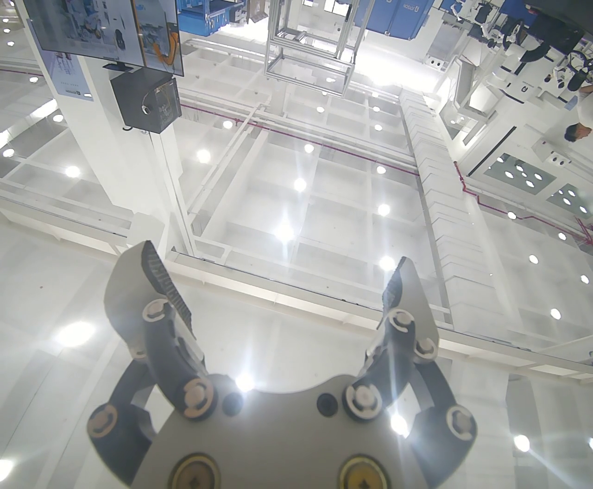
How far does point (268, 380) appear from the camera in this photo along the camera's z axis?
2.682m

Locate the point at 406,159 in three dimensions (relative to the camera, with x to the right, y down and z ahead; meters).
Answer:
(2.631, -1.874, 4.791)

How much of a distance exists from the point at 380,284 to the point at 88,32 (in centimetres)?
371.9

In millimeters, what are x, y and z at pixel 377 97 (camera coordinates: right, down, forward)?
(2585, -4244, 6165)

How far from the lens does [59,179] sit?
3247 millimetres

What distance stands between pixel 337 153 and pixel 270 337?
13.039 ft

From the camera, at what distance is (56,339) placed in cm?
246.6

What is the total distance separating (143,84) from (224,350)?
2.811 meters

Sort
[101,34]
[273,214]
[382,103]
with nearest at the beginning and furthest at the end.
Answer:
[101,34] < [273,214] < [382,103]

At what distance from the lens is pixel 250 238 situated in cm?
352.1

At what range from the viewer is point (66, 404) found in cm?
220.3

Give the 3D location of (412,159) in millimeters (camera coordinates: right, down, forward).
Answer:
(2756, -1876, 4788)

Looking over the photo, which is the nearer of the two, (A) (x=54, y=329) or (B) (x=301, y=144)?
(A) (x=54, y=329)

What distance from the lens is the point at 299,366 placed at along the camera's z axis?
2.835m

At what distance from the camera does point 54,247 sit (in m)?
2.976

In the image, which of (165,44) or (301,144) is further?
(301,144)

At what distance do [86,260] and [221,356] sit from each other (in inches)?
93.58

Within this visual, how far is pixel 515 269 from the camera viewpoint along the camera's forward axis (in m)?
3.886

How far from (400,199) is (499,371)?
10.647ft

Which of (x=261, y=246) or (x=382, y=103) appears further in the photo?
(x=382, y=103)

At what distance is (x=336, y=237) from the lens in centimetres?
366.1

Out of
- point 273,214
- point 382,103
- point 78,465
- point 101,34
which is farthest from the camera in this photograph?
point 382,103

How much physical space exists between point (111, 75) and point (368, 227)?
3.628 m
